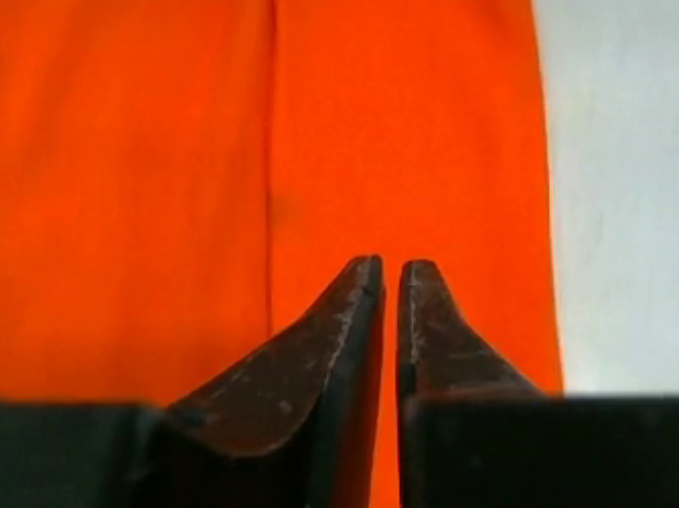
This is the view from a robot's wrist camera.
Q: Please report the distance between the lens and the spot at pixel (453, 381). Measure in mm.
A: Approx. 88 mm
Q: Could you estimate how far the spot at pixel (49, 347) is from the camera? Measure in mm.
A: Approx. 271 mm
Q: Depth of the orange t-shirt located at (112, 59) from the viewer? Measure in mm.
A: Approx. 275 mm
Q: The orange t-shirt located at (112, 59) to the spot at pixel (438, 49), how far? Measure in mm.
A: Approx. 114 mm
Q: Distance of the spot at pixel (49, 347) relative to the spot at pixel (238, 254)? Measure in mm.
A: Approx. 67 mm
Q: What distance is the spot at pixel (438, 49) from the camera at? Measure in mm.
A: Approx. 286 mm
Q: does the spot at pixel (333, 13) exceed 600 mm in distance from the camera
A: No
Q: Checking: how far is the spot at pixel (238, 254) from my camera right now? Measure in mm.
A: Approx. 277 mm
